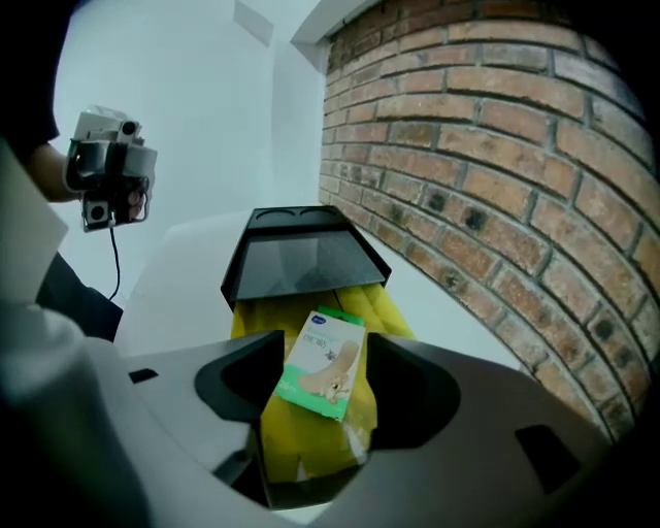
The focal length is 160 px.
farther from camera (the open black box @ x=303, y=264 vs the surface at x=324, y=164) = the surface at x=324, y=164
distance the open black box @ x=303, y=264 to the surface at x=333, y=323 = 89 mm
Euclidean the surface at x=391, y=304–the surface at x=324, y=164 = 591 mm
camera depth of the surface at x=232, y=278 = 174 mm
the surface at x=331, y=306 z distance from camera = 221 mm
